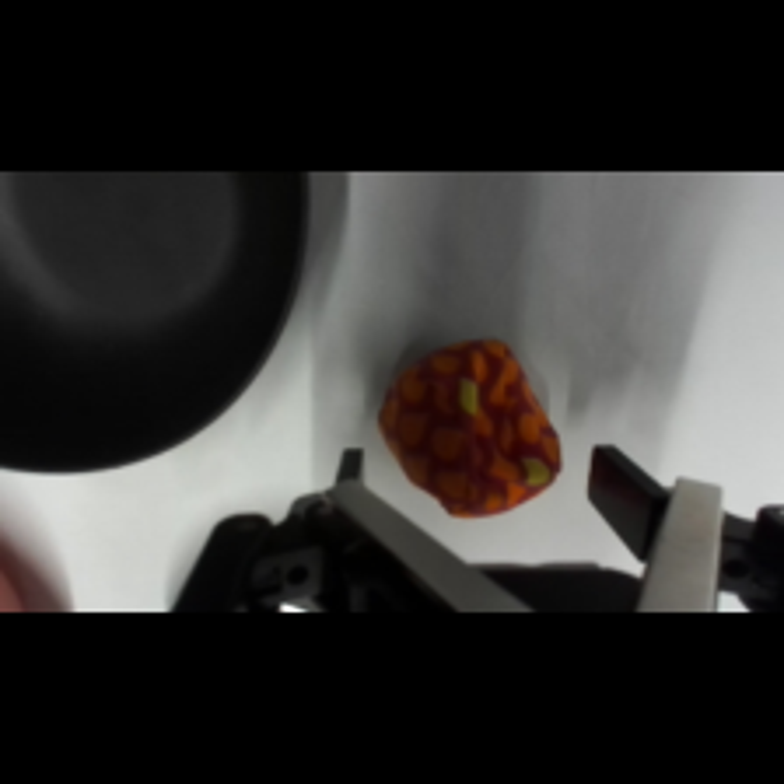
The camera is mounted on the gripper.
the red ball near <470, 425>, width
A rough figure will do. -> 0.05 m
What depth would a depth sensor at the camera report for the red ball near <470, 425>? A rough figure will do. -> 0.14 m
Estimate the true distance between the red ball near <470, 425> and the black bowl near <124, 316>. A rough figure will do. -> 0.15 m
